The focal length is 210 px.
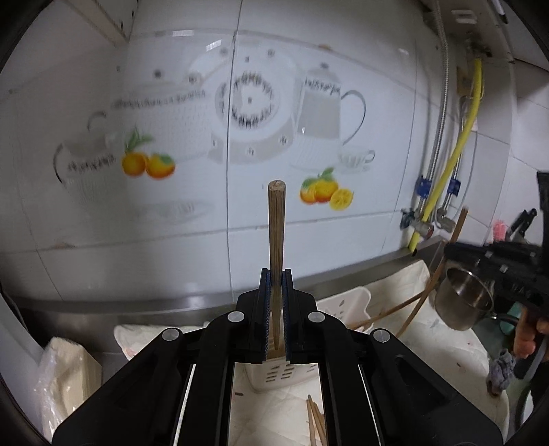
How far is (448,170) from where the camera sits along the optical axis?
0.340m

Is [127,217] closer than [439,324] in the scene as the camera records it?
Yes

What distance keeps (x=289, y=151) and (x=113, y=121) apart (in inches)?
8.48

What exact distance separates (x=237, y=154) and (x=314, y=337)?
0.688 feet

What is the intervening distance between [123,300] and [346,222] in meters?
0.394

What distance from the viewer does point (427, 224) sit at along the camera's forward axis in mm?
356

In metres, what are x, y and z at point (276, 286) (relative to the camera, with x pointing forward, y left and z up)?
(0.118, 0.000, -0.037)

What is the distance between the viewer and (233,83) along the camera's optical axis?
19.1 cm

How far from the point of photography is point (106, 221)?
0.200m

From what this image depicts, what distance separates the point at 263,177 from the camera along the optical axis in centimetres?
25.7

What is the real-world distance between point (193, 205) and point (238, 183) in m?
0.061

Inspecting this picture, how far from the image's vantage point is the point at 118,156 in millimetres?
177

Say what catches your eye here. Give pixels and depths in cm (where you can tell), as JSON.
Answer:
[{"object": "wooden chopstick", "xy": [276, 233]}, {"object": "steel pot", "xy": [463, 298]}, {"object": "white perforated utensil holder", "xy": [347, 304], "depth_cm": 30.2}]

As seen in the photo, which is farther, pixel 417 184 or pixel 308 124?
pixel 417 184

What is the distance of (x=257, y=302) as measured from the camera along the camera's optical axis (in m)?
0.091

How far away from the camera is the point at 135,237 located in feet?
0.738

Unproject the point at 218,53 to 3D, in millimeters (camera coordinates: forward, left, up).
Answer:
(168, 63, 182)
